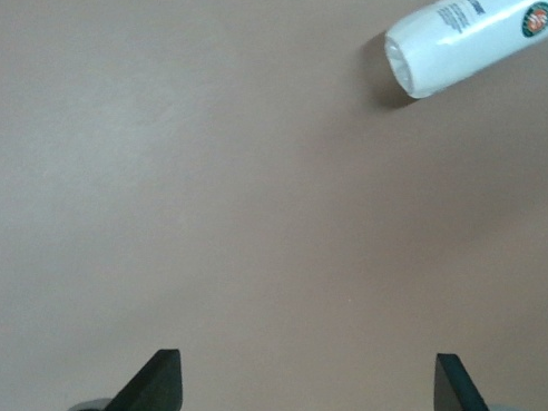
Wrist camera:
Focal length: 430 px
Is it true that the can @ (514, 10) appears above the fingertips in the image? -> yes
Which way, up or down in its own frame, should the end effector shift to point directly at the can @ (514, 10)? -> up
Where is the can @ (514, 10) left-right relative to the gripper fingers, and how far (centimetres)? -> right by 16.3
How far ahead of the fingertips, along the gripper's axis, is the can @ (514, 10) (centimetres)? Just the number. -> 22.3
